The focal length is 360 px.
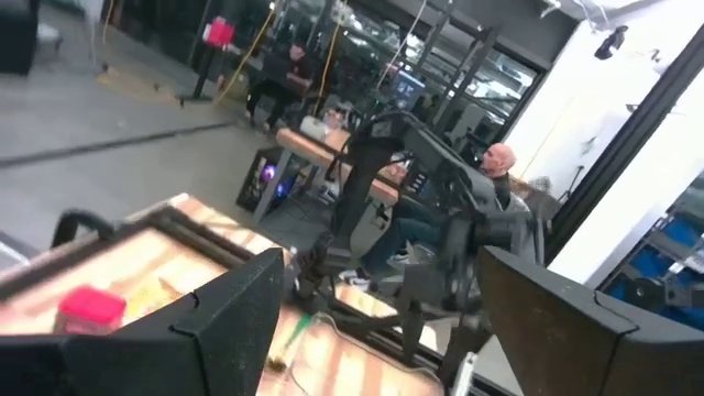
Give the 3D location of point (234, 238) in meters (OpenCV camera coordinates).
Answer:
(-0.293, 0.090, 0.872)

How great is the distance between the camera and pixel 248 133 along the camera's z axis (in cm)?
450.2

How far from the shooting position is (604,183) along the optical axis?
0.621 metres

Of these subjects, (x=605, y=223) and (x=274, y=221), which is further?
(x=605, y=223)

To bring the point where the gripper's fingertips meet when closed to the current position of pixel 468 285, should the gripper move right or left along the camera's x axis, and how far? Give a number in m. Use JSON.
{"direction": "right", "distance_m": 0.131}

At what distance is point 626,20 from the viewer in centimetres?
358.2

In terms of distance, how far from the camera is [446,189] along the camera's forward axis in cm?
49.5

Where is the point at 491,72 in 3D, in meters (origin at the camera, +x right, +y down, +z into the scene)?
(1.603, -1.515, 4.147)

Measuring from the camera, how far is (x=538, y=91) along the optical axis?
3.993 meters

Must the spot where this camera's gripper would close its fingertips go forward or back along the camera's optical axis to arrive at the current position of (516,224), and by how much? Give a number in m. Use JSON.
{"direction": "forward", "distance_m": 0.311}

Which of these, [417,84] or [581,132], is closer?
[417,84]

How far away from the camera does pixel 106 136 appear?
9.134 ft

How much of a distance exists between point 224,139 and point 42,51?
1.903 meters

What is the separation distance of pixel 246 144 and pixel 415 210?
8.682 feet

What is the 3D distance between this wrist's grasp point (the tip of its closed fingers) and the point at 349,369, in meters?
0.659

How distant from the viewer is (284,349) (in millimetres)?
657

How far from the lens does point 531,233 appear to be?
0.429 meters

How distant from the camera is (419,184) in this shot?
2.430 metres

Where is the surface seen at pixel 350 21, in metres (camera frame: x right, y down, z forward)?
(-0.047, -2.208, 4.348)

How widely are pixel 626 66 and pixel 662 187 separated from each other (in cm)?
128.9

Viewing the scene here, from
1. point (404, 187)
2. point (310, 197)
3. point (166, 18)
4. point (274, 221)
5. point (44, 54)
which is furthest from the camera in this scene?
point (166, 18)

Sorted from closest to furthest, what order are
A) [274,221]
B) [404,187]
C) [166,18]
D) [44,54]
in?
[404,187]
[274,221]
[44,54]
[166,18]

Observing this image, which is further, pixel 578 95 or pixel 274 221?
pixel 578 95

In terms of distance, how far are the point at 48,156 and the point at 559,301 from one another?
298.2 cm

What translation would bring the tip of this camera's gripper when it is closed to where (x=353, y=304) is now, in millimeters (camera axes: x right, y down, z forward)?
(-11, 231, 759)

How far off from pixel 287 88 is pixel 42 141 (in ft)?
8.368

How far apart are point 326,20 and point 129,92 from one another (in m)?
2.409
